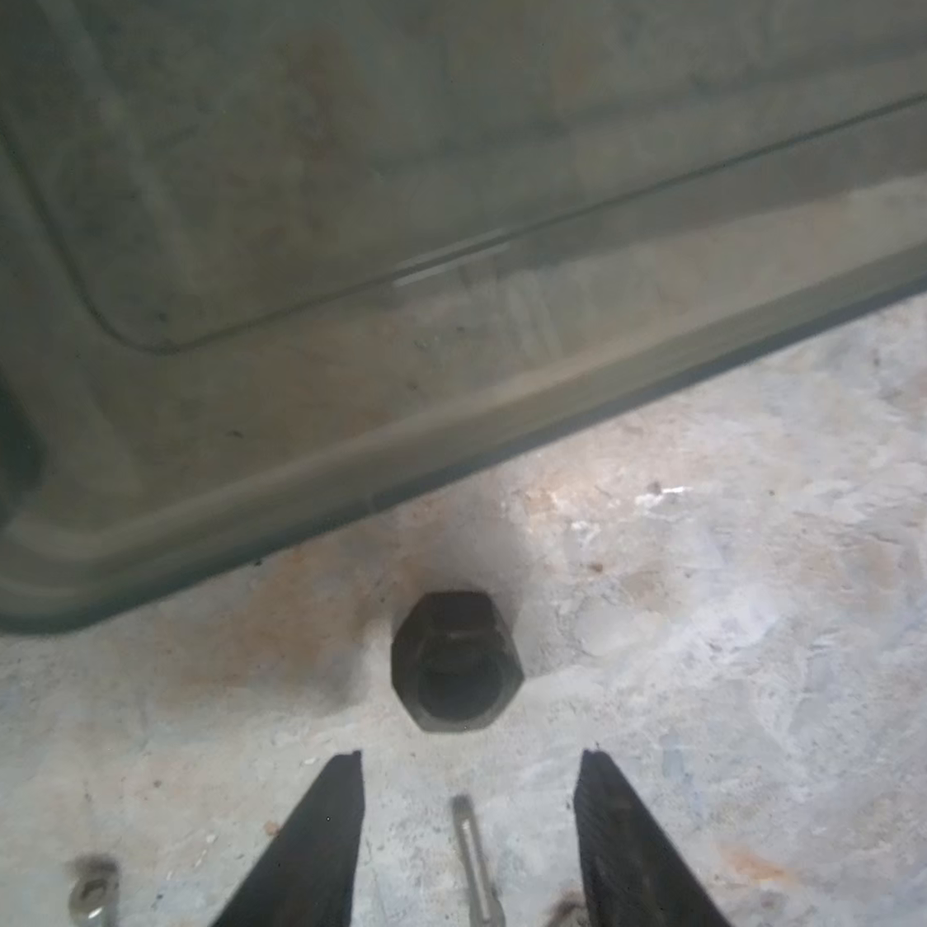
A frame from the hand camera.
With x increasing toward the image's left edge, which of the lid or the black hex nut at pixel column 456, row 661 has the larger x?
The lid

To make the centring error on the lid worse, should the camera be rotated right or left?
Right

